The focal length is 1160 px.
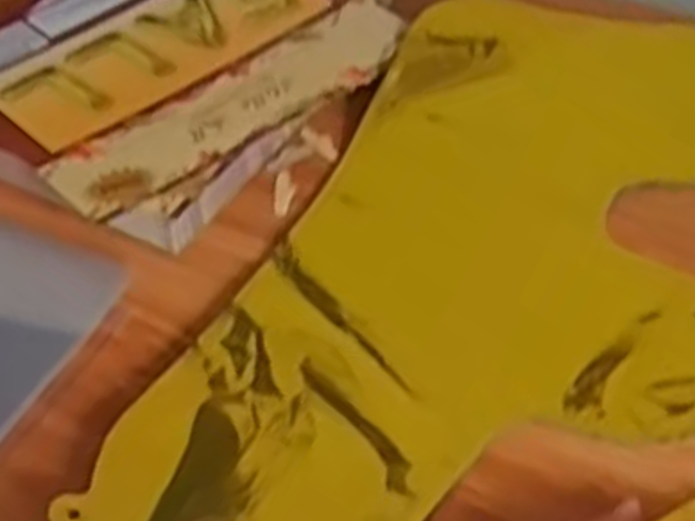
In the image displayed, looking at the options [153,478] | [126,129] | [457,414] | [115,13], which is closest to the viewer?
[153,478]

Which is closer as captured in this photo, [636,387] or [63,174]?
[636,387]

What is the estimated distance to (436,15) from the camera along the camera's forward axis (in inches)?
22.03

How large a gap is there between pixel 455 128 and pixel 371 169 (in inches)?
1.80

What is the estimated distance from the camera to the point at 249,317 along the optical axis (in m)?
0.462

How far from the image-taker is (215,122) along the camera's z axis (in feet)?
1.729

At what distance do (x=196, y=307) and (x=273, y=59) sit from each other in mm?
144

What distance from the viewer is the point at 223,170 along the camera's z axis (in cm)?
51.0

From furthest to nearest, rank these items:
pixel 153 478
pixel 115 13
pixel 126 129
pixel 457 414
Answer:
pixel 115 13, pixel 126 129, pixel 457 414, pixel 153 478

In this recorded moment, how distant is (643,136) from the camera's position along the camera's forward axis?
21.22 inches

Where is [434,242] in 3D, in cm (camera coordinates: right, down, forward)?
(3.8, -0.8, 51.7)

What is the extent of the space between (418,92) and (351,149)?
4.4 centimetres

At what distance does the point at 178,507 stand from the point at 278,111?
205mm

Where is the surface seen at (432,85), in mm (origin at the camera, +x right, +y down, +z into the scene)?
(39, -81, 551)

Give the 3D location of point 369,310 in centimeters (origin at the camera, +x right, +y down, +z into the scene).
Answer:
(0.9, 2.1, 48.4)

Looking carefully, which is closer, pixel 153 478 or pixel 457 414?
pixel 153 478

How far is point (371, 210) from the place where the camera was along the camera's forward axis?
51.6cm

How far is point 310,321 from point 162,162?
0.331ft

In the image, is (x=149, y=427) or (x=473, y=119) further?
(x=473, y=119)

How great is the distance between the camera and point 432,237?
51.8 centimetres

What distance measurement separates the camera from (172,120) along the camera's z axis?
1.733ft

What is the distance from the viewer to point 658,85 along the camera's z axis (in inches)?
21.78

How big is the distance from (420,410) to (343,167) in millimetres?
128
